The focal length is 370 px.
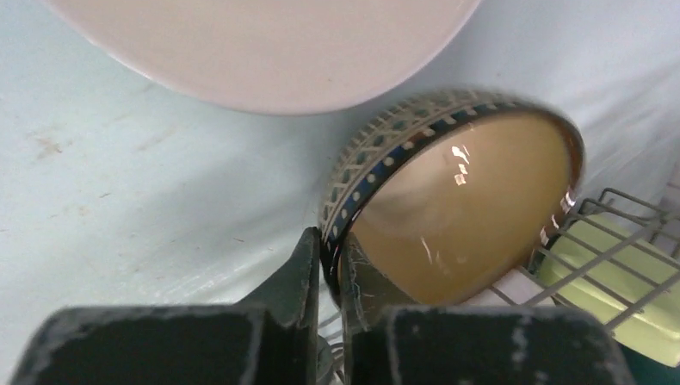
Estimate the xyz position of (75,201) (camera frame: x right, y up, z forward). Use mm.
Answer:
(-95, -3, 131)

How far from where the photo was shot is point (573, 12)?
21.2 centimetres

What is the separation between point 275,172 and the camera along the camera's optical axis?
0.545 ft

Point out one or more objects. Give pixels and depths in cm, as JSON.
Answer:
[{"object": "dark brown bowl", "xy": [461, 211], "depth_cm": 18.0}]

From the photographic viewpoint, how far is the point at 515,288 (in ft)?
0.870

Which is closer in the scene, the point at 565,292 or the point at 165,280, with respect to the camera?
the point at 165,280

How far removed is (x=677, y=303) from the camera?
0.852ft

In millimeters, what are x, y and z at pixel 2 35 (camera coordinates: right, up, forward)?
(-95, 44, 103)

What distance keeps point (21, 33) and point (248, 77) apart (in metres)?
0.076

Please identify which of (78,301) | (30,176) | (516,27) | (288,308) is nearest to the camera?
(288,308)

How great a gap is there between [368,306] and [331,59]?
0.062m

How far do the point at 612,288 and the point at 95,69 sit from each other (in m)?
0.329

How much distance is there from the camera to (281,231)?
0.184 meters

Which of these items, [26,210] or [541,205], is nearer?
[26,210]

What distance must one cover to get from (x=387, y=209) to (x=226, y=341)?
0.468ft

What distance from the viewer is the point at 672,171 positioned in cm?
40.3

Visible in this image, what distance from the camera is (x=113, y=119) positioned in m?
0.125

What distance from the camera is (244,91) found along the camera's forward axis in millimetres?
80
